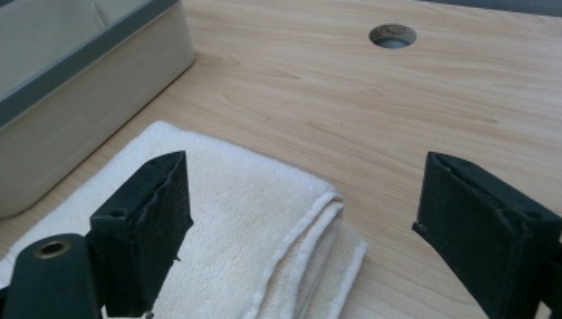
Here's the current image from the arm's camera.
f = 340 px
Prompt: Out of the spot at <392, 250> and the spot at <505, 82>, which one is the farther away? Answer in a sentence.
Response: My answer is the spot at <505, 82>.

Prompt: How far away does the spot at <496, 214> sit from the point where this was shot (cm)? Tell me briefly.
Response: Roughly 6.8 centimeters.

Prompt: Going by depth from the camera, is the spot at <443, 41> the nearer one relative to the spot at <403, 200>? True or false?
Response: false

